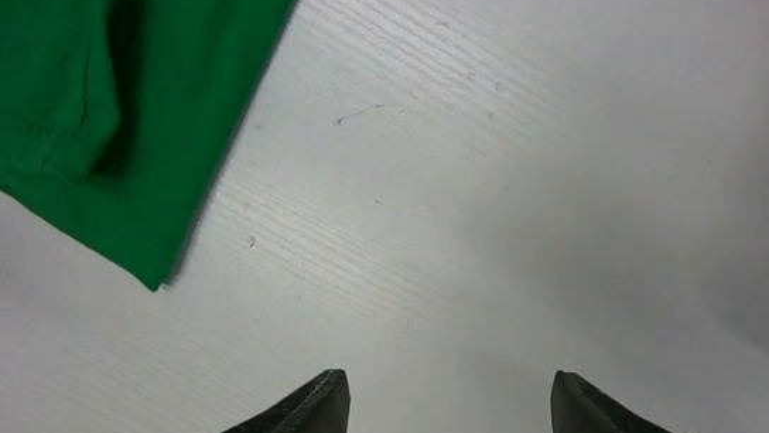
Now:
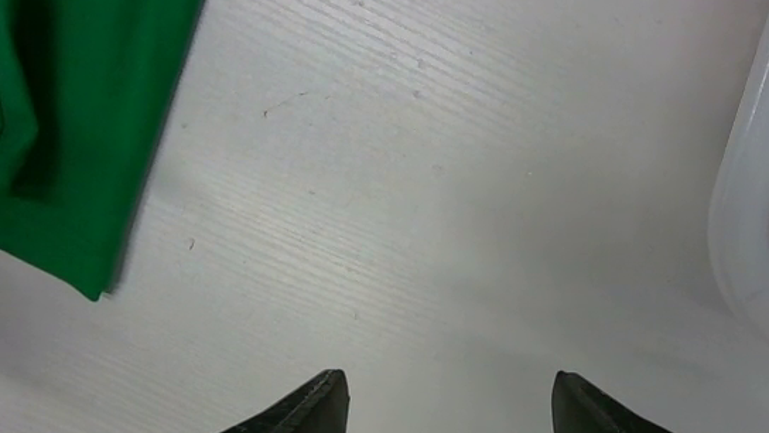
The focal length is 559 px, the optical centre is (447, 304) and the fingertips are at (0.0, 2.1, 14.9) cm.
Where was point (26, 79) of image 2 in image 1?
[116, 73]
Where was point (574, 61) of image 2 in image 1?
[650, 98]
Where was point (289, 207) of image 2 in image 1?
[353, 214]
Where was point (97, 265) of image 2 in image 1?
[160, 256]
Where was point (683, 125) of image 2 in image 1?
[751, 169]
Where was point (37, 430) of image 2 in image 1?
[78, 413]
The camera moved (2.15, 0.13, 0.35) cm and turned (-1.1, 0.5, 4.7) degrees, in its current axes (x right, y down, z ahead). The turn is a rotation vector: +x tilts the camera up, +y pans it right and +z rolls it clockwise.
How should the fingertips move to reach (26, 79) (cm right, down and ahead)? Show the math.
Same point in image 1: (116, 73)
Lens distortion: small
With the camera's turn undone = (116, 73) rotated by (1.1, -0.5, -4.7) degrees = (88, 88)
Shift in x = 88 − 26 = 62 px
Pixels from centre = 88 − 447 = -359 px
Depth = (focal length × move right − pixels from centre × move ahead) ÷ shift = (559 × 2.15 − (-359) × 0.35) ÷ 62 = (1201.85 − (-125.65)) ÷ 62 = 1327.5 ÷ 62 = 21.4 cm
Right of the camera ≈ -16.4 cm
Down from the camera ≈ -8.8 cm
Offset = (right, down, depth) − fingertips = (-16.4, -8.8, 21.4) − (0.0, 2.1, 14.9) = (-16.4, -10.9, 6.5) cm
If I closed now, would that point be between the fingertips? no
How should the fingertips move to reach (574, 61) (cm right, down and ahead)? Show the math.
Same point in image 1: (650, 98)
Lens distortion: small
With the camera's turn undone = (650, 98) rotated by (1.1, -0.5, -4.7) degrees = (628, 71)
Shift in x = 628 − 574 = 54 px
Pixels from centre = 628 − 447 = 181 px
Depth = (focal length × move right − pixels from centre × move ahead) ÷ shift = (559 × 2.15 − 181 × 0.35) ÷ 54 = (1201.85 − 63.35) ÷ 54 = 1138.5 ÷ 54 = 21.1 cm
Right of the camera = (x − centre x) × depth ÷ focal length = (574 − 447) × 21.1 ÷ 559 = 4.8 cm
Down from the camera = (y − centre y) × depth ÷ focal length = (61 − 304) × 21.1 ÷ 559 = -9.2 cm
Offset = (right, down, depth) − fingertips = (4.8, -9.2, 21.1) − (0.0, 2.1, 14.9) = (4.8, -11.3, 6.2) cm
If I closed now, would that point be between the fingertips? no
